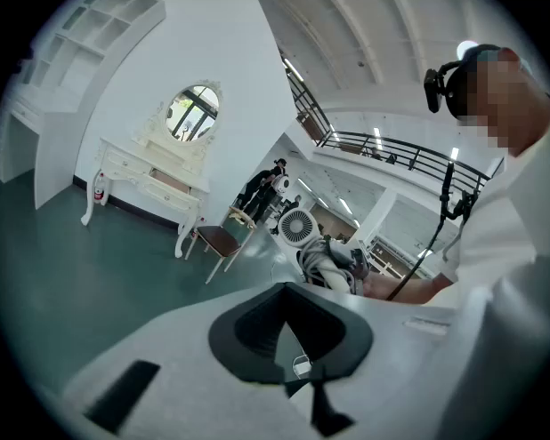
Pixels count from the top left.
camera to the spot at pixel (220, 243) distance pls
Measure in m. Leave out the unit.
1.18
I'd like the distance from the camera to the spot at pixel (170, 286). Measure in m. Leave out the unit.
0.90
Give me the depth of the spot at pixel (384, 209). Measure in m. Leave out the unit.
1.95
What's the 3D distance the spot at pixel (173, 254) to the spot at pixel (343, 108), in m? Leave out the unit.
6.20
I'd like the distance from the camera to the spot at pixel (235, 284). Measure in m. Leave out the unit.
1.42
Estimate how far from the lens the spot at pixel (162, 223) is. Measure in m. Leave out the unit.
1.35
Find the distance between the spot at pixel (343, 108) and the camera. Measure in m. Leave out the unit.
3.72
